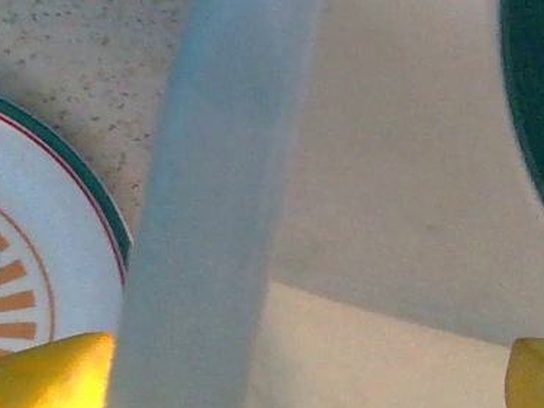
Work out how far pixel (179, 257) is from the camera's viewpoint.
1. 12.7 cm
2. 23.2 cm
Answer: 2
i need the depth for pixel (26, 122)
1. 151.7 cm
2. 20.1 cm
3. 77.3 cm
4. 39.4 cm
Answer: 2
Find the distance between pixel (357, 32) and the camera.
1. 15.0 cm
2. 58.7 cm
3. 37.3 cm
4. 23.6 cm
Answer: 4
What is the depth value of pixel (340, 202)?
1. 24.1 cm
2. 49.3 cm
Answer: 1
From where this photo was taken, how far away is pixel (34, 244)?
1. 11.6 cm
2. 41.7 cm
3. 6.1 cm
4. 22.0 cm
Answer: 4
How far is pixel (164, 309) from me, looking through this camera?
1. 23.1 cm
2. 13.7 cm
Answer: 1
